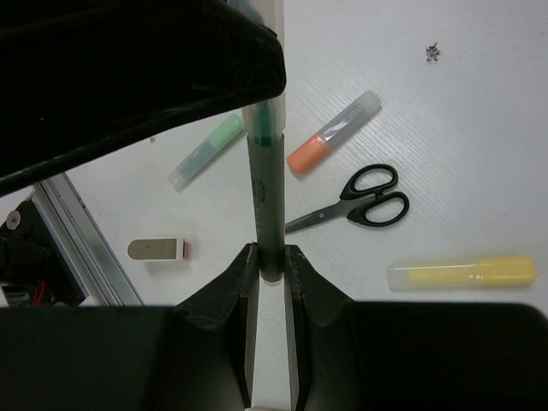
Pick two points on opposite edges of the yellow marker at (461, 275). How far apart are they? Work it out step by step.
True size: about 2.2 cm
Edges: (461, 262), (462, 286)
Size in the image = sqrt((462 - 461)^2 + (286 - 262)^2) = 24 px
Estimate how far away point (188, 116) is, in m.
0.07
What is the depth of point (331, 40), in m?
0.40
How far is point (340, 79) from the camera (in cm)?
38.3
